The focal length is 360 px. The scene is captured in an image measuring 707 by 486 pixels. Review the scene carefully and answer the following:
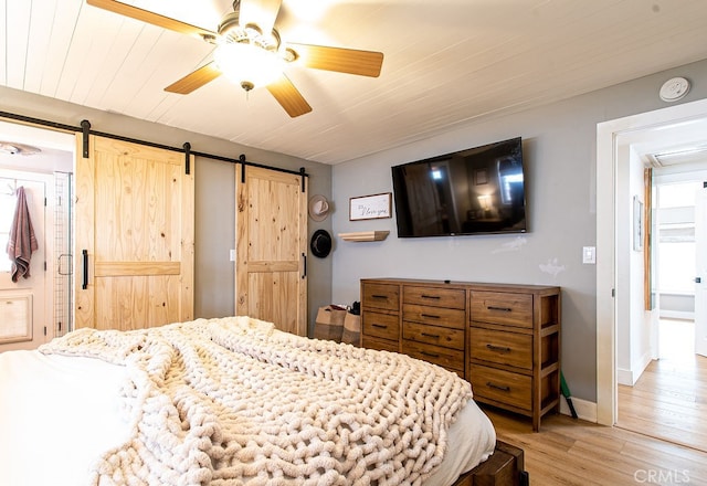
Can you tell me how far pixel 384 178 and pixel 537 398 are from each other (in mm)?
2457

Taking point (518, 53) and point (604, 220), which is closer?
point (518, 53)

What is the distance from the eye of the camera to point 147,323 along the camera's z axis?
9.87 ft

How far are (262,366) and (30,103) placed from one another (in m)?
2.68

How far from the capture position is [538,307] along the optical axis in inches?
92.1

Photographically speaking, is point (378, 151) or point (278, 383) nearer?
point (278, 383)

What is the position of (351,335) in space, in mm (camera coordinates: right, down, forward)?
(-17, 945, 3693)

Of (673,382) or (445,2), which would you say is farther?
(673,382)

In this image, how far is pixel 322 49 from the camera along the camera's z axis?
163cm

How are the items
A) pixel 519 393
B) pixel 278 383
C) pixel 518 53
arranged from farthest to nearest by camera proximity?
pixel 519 393
pixel 518 53
pixel 278 383

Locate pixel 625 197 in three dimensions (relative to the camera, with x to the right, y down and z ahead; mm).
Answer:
(2536, -427, 3357)

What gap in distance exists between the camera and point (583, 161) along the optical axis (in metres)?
2.56

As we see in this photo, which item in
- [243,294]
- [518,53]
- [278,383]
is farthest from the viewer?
[243,294]

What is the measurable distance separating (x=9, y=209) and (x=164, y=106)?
262 centimetres

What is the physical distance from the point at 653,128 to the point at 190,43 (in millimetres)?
2827

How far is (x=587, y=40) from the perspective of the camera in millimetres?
1918

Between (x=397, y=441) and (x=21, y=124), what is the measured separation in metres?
3.17

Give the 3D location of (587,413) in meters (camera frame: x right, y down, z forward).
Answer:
(1.64, 1.20, 2.53)

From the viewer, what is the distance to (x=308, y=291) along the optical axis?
418cm

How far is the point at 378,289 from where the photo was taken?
10.8 feet

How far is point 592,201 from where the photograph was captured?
252 centimetres

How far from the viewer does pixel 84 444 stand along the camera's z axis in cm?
92

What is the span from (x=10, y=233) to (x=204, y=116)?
9.05ft
